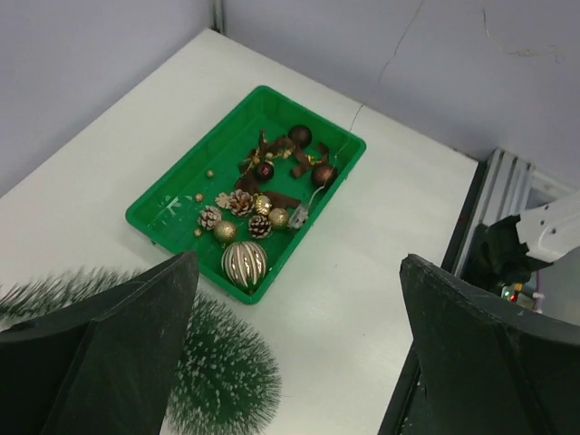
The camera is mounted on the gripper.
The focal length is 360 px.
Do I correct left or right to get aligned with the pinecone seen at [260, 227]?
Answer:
Left.
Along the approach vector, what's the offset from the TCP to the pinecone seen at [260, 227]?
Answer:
28.3 centimetres.
